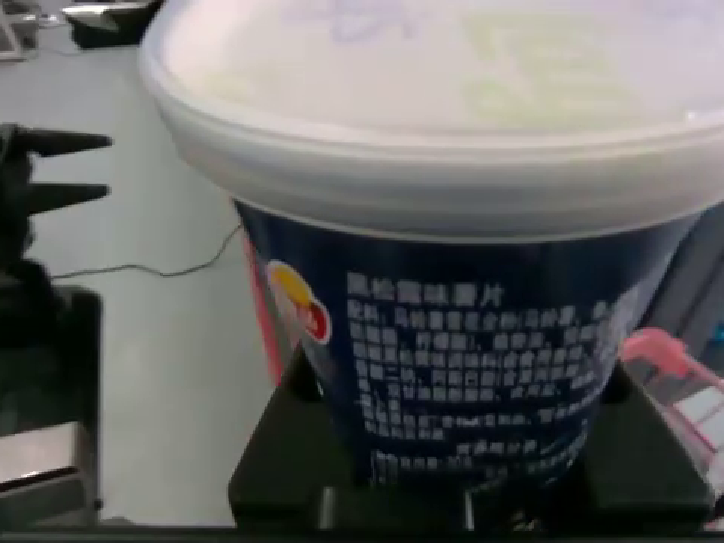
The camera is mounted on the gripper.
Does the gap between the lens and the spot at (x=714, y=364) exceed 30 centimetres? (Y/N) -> Y
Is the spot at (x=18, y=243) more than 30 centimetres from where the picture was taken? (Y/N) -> Y
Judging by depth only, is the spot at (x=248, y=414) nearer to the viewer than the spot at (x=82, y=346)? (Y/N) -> N
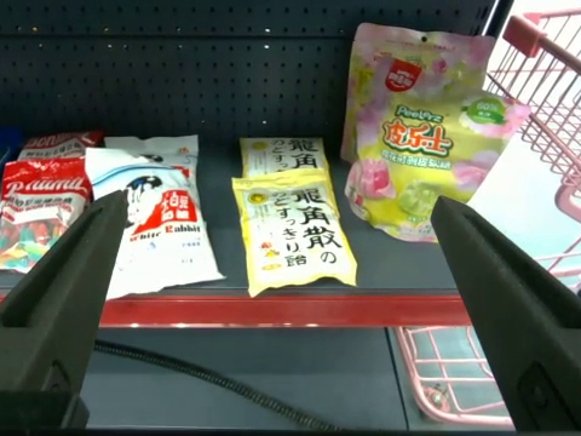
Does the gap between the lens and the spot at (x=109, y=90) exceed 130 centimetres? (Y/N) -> N
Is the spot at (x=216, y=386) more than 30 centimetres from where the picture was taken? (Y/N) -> Y
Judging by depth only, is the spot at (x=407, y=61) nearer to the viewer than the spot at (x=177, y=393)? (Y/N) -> Y
